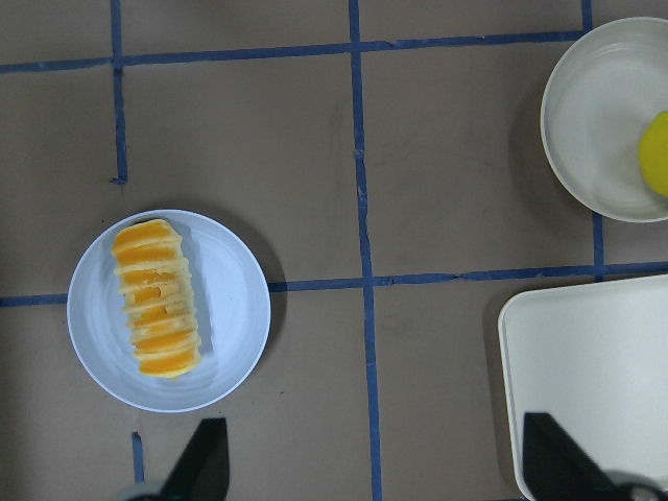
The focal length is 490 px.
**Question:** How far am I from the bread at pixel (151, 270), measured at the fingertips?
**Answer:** The gap is 35.0 cm.

